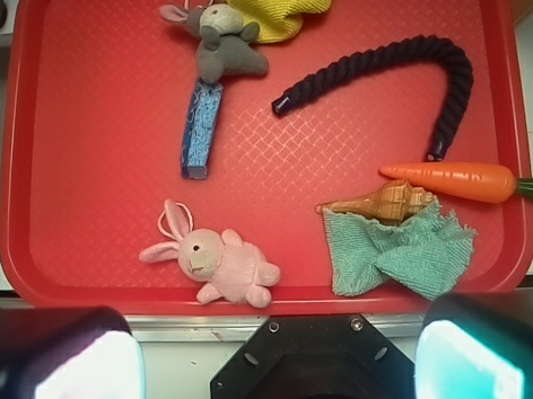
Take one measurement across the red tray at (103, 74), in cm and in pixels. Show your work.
True size ≈ 40.9 cm
Opposite edges: (6, 125), (524, 125)
Size in the image = 524 - 6 = 518 px
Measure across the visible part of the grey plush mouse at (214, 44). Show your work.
True size ≈ 5.0 cm
Opposite edges: (208, 6), (220, 76)
Size in the image = sqrt((220 - 208)^2 + (76 - 6)^2) = 71 px
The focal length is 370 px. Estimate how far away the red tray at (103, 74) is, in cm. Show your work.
Depth = focal length * true size / size in the image = 370 * 40.9 / 518 = 29.2 cm
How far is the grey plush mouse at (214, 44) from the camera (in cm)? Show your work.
Depth = focal length * true size / size in the image = 370 * 5.0 / 71 = 26.1 cm
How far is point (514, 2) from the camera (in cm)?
28.8
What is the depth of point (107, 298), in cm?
27.9
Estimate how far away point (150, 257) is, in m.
0.281
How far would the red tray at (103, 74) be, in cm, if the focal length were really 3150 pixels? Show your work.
Depth = focal length * true size / size in the image = 3150 * 40.9 / 518 = 248.7 cm
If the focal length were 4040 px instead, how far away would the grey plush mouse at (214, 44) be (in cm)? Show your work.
Depth = focal length * true size / size in the image = 4040 * 5.0 / 71 = 284.5 cm
